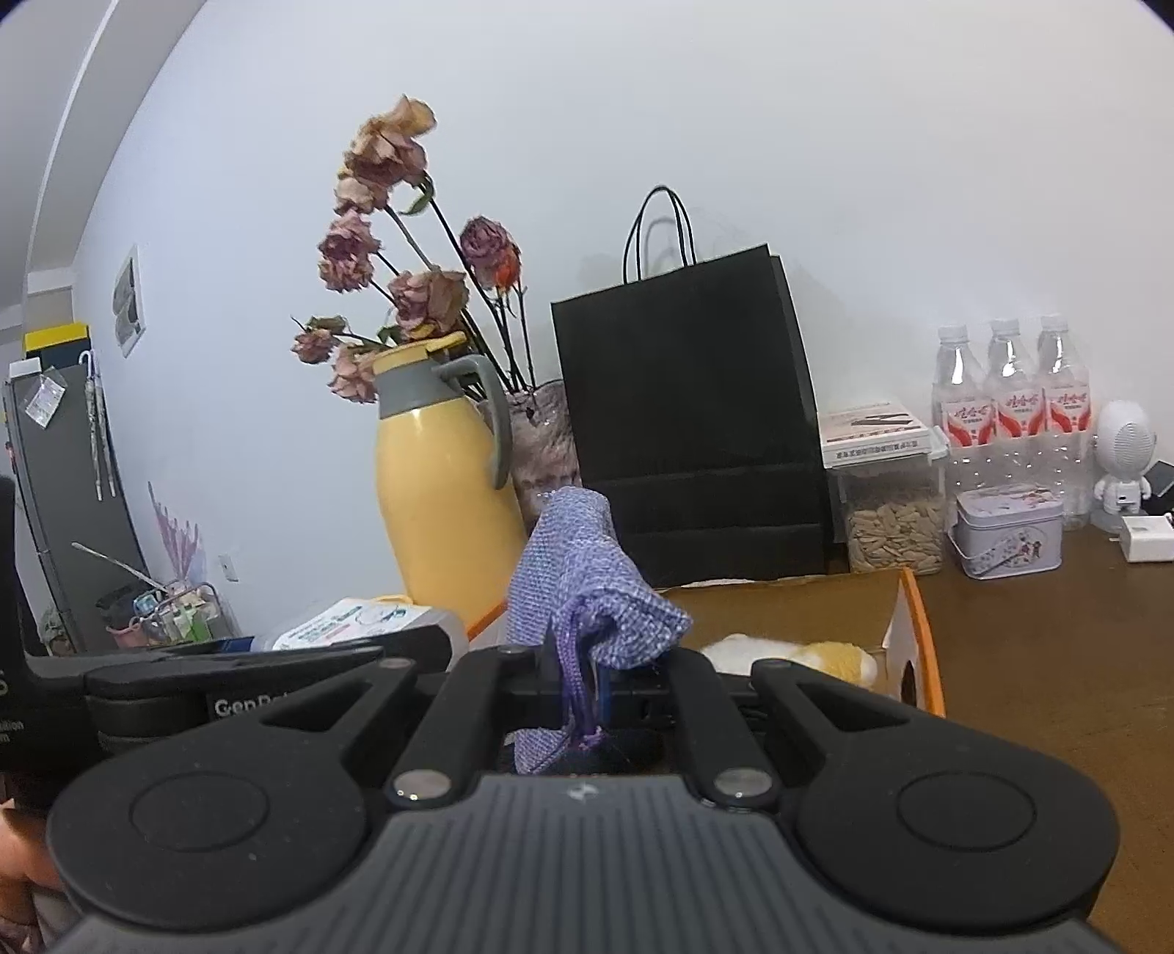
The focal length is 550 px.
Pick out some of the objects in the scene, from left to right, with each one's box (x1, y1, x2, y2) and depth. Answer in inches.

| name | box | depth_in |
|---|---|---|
| dried rose | [291, 327, 339, 364] | 25.3 |
| dried rose | [306, 316, 348, 335] | 25.8 |
| dried rose | [318, 209, 382, 260] | 19.1 |
| dried rose | [319, 258, 373, 292] | 23.0 |
| dried rose | [329, 346, 381, 403] | 22.0 |
| dried rose | [335, 170, 388, 214] | 19.5 |
| dried rose | [344, 96, 435, 189] | 14.4 |
| yellow thermos jug | [373, 332, 526, 630] | 19.4 |
| dried rose | [390, 269, 469, 340] | 20.4 |
| dried rose | [459, 216, 520, 291] | 19.1 |
| flower vase | [507, 379, 580, 532] | 23.8 |
| black paper bag | [552, 187, 831, 585] | 20.4 |
| cardboard box | [663, 569, 945, 716] | 13.6 |
| white yellow plush toy | [701, 633, 878, 688] | 12.4 |
| clear plastic food container | [832, 428, 947, 574] | 17.4 |
| clear plastic bottle | [932, 325, 995, 503] | 17.3 |
| clear plastic bottle | [987, 319, 1047, 483] | 16.3 |

